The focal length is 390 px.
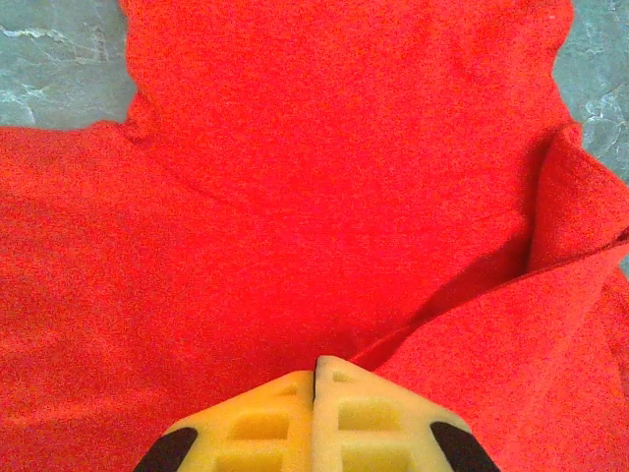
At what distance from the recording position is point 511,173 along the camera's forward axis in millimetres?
162

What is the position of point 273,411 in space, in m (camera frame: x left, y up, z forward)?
(0.007, -0.032, 0.071)

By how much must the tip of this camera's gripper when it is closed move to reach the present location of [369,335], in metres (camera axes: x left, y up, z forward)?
(-0.020, -0.001, 0.046)

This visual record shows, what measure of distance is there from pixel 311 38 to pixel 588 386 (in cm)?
18.7

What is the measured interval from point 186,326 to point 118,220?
0.04m

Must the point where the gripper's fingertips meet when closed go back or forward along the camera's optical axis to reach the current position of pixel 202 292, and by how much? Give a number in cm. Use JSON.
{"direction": "forward", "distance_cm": 2.6}

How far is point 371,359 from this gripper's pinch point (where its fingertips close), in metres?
0.05

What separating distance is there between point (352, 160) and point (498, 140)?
0.227ft

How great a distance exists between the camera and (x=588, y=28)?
0.18 meters

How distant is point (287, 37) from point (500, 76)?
92 millimetres

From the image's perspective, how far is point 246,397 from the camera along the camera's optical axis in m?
0.07

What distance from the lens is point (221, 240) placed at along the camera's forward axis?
0.12m

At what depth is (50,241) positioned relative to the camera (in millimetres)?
105

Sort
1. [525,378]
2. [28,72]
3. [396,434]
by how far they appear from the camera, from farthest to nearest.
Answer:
[525,378] > [28,72] > [396,434]

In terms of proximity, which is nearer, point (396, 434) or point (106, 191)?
point (396, 434)

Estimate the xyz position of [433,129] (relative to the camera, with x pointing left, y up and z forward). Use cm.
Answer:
(-4.8, 4.2, 14.9)

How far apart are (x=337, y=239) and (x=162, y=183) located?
60mm

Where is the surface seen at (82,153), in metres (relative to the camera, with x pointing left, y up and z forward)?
(0.063, 0.023, 0.107)

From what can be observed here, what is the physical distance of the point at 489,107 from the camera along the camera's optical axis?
158 millimetres

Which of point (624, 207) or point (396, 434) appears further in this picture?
point (624, 207)

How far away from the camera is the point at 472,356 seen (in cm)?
13.8

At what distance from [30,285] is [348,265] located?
95 mm

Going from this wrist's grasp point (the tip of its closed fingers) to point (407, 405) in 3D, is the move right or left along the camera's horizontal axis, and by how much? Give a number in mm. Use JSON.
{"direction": "right", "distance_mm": 16}

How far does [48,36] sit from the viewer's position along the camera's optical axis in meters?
0.11

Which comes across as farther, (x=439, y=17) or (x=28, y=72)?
(x=439, y=17)

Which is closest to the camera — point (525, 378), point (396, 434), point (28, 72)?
point (396, 434)

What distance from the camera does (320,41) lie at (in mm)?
132
